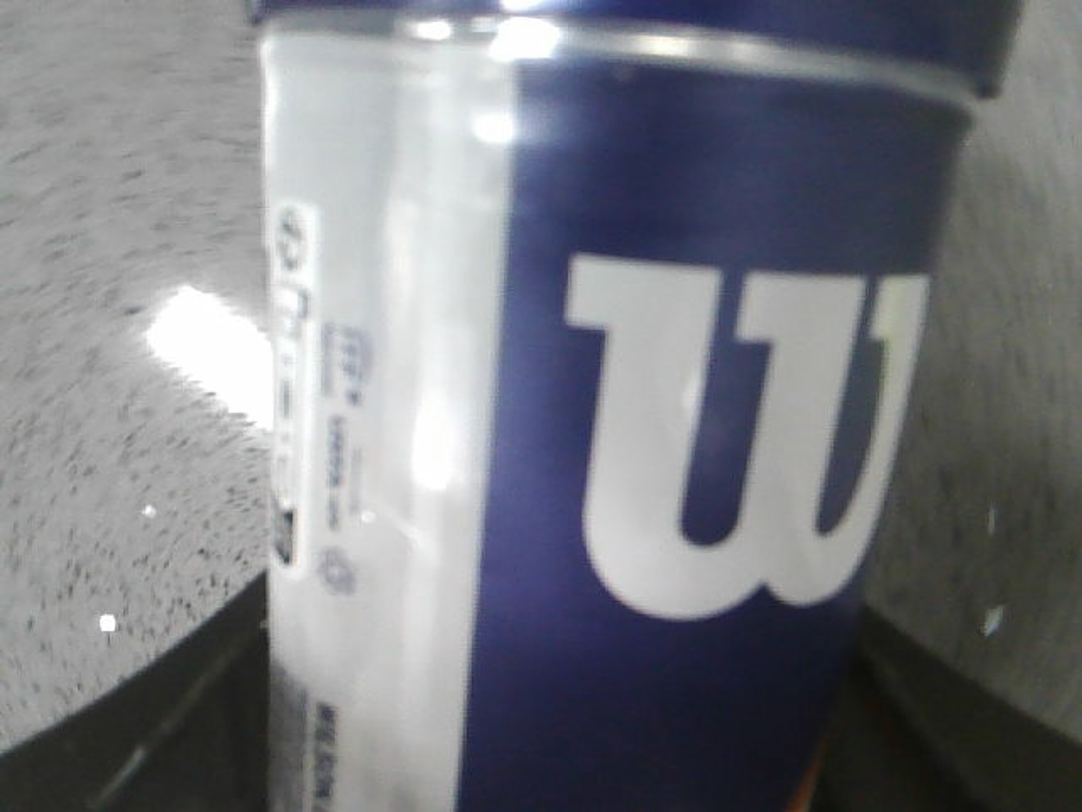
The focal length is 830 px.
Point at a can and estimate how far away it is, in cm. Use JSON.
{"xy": [602, 252], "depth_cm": 6.2}
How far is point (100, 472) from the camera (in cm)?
23.1
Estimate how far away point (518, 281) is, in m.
0.063
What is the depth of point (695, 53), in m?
0.058
